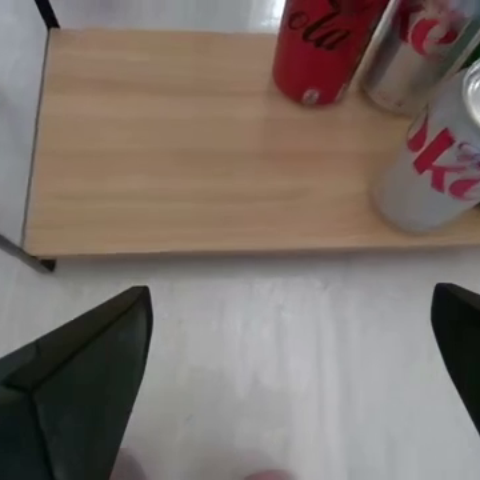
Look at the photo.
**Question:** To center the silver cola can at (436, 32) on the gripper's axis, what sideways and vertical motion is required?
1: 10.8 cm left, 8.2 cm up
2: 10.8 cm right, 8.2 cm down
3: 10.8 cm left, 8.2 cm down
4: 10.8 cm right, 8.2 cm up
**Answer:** 4

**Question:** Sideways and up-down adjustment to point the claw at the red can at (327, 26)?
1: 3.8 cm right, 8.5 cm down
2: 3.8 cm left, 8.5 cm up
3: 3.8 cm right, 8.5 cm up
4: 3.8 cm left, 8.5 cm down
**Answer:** 3

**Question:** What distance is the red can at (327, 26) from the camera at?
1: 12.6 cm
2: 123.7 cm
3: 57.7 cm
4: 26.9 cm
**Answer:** 4

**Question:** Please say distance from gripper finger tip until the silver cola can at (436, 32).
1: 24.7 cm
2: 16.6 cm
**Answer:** 1

